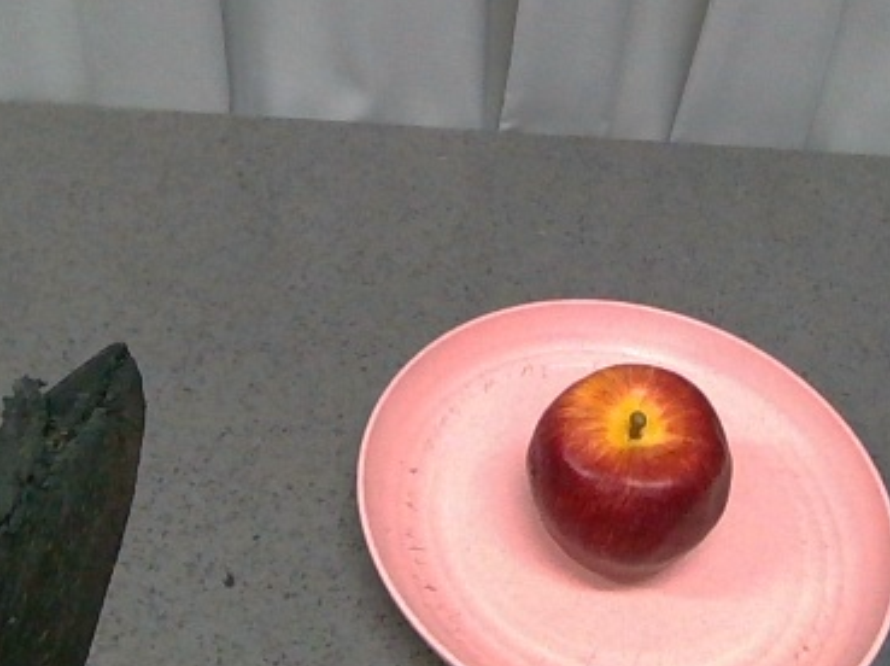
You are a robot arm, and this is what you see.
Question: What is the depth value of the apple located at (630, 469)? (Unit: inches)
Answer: The depth is 14.2 in.

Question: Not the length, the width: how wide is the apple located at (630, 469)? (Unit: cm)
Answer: Somewhere near 8.0 cm.

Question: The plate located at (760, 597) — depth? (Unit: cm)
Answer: I'd say 39.3 cm.

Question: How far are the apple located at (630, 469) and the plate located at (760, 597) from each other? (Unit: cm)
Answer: It's about 9.2 cm.

